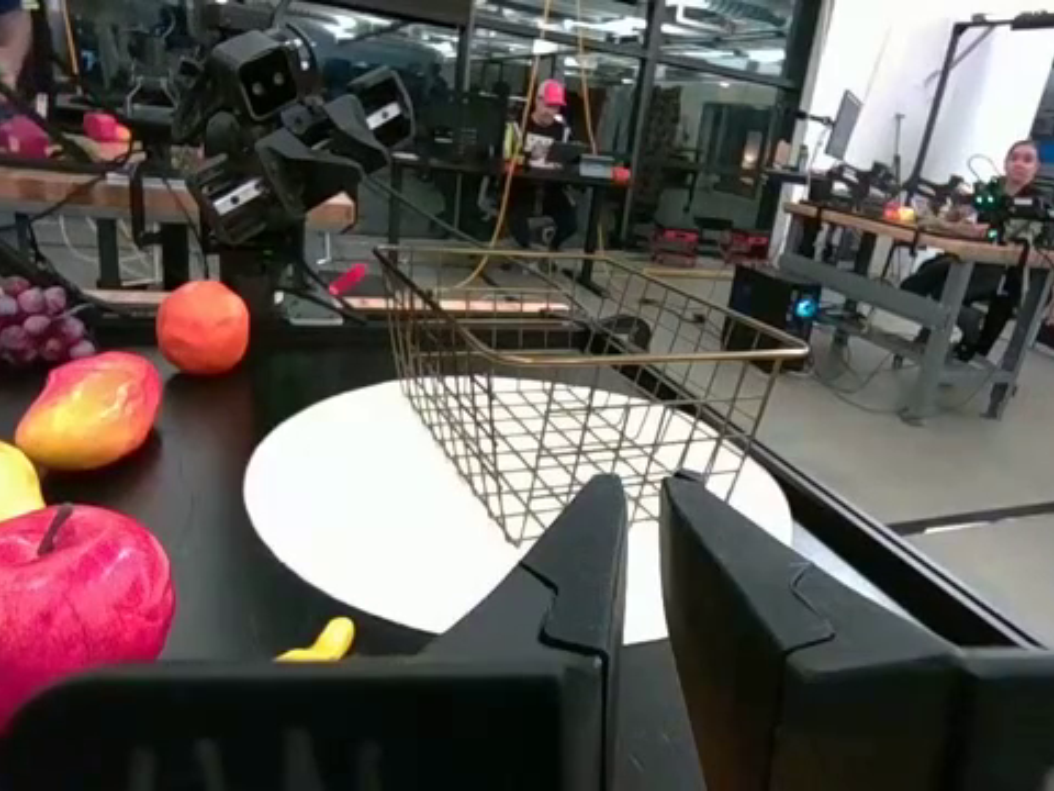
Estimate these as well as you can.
Measured from the camera, the farther of the small round orange at pixel column 205, row 321 and the red apple at pixel column 38, row 605 is the small round orange.
The red-and-yellow oval mango at pixel column 88, row 420 has a width of 6 centimetres.
When the basket at pixel column 572, row 385 and the red-and-yellow oval mango at pixel column 88, row 420 are compared by camera distance, the farther is the basket.
